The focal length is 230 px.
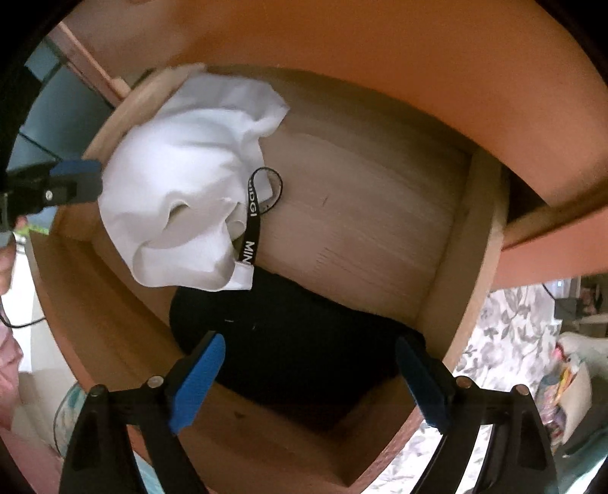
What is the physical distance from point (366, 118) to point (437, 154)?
3.08 inches

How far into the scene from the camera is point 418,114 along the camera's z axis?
0.171 metres

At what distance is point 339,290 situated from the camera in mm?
172

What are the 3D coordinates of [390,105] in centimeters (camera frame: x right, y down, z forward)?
(8.2, -16.1, 17.9)

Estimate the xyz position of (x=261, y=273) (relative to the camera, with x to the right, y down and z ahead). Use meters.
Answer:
(-0.035, 0.004, 0.173)

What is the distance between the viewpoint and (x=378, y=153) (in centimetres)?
18.6

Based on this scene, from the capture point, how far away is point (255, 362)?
0.155 metres

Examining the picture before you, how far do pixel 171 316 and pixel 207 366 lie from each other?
10.4 cm

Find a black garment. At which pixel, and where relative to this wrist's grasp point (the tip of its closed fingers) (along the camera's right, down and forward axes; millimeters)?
[289,342], offset (-14, 15, 26)

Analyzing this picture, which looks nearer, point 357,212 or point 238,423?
point 238,423

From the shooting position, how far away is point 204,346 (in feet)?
0.308

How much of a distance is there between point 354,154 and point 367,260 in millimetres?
96

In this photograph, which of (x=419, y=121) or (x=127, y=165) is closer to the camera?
(x=127, y=165)

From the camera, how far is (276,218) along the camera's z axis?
0.185 metres

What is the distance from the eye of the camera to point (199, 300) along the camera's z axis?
0.556 feet

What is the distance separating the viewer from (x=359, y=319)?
154mm

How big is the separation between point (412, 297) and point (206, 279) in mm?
150

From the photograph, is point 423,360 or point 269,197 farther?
point 269,197

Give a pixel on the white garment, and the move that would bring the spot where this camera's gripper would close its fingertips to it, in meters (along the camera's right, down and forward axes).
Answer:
[182, 182], offset (-0.104, -0.106, 0.033)
